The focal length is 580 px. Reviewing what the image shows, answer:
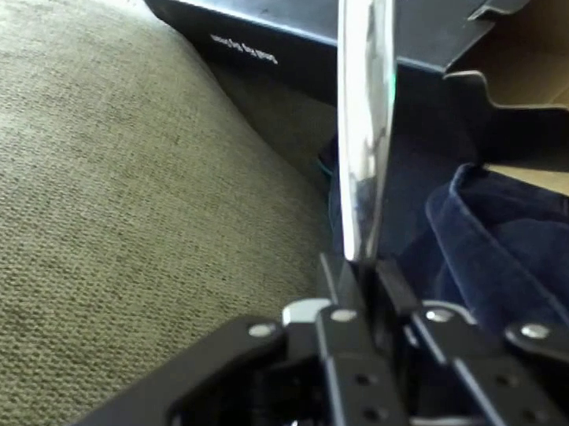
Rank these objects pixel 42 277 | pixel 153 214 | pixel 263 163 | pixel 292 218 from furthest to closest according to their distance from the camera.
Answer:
pixel 263 163
pixel 292 218
pixel 153 214
pixel 42 277

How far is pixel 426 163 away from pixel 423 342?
0.752ft

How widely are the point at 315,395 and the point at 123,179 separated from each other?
22.4cm

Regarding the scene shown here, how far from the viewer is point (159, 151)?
355 mm

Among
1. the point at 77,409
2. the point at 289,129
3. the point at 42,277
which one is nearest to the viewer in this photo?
the point at 77,409

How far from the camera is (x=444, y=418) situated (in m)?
0.103

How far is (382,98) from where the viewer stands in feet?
0.513

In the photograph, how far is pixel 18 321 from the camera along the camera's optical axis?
0.727 ft

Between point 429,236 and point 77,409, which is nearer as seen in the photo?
point 77,409

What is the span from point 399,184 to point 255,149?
13.4cm

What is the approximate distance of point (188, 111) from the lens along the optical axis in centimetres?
40.7

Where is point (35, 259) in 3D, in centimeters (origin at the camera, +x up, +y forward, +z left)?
(-2.0, 24.5, 10.9)

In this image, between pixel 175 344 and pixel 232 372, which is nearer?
pixel 232 372

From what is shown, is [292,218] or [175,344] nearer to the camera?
[175,344]

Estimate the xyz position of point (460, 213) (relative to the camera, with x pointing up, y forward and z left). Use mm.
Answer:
(0, 246, -73)

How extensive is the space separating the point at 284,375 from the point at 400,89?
0.213 metres

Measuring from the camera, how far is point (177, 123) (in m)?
0.387

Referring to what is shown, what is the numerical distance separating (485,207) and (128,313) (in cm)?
16.1

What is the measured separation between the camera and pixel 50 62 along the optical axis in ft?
1.204

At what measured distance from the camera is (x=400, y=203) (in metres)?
0.330

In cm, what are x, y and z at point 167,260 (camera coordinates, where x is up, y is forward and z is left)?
(-2.4, 28.8, 5.9)

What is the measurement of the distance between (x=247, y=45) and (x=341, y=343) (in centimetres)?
35.2

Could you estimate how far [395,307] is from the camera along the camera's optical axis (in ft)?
0.450
